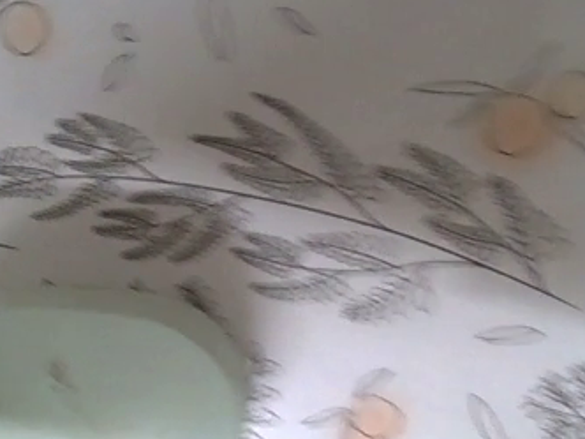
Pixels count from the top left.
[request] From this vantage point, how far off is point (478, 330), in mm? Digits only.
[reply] 133
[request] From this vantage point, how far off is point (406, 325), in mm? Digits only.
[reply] 133
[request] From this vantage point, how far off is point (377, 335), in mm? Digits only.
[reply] 133
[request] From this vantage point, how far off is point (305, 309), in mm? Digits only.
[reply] 132
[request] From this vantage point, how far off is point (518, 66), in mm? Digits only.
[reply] 127
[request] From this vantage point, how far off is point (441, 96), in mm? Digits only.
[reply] 127
